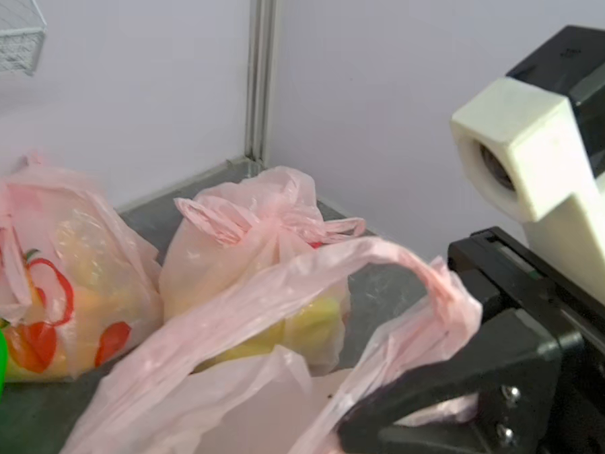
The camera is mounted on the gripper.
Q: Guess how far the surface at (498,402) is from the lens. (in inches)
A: 5.9 inches.
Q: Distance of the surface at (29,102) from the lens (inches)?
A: 23.8 inches.
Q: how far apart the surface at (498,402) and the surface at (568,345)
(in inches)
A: 1.2 inches.
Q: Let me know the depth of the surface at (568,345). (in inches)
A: 5.8 inches.
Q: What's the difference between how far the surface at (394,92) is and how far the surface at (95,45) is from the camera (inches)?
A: 3.8 inches.
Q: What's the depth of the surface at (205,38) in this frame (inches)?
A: 30.5 inches.
